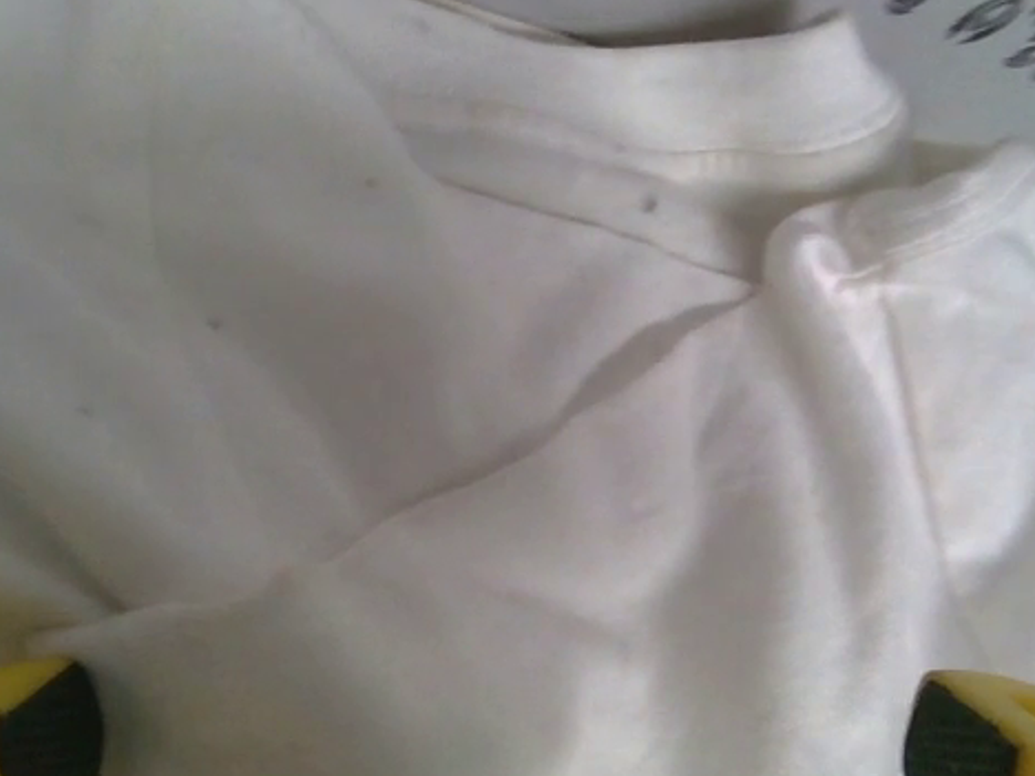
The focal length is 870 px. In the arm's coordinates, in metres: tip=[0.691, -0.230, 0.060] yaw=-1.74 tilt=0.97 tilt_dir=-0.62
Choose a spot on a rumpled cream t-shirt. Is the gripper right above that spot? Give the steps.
Rumpled cream t-shirt: pixel (463, 297)
Where the gripper would land: (388, 714)
Offset right in the picture ≈ 0.010 m
Offset up in the picture ≈ 0.065 m
Picture right, in the arm's axes = (cos(yaw), sin(yaw)) = (cos(-1.74), sin(-1.74)) = (-0.168, -0.986)
Picture up, in the arm's axes = (-sin(yaw), cos(yaw)) = (0.986, -0.168)
Move = offset right × picture right + offset up × picture up = 0.010 × (-0.168, -0.986) + 0.065 × (0.986, -0.168) = (0.062, -0.021) m
New position = tip + move = (0.691, -0.230) + (0.062, -0.021) = (0.753, -0.251) m
Length of the move = √(0.062² + (-0.021)²) = 0.065 m
Lined up (within 0.02 m)? 0.065 ≥ 0.02, so no
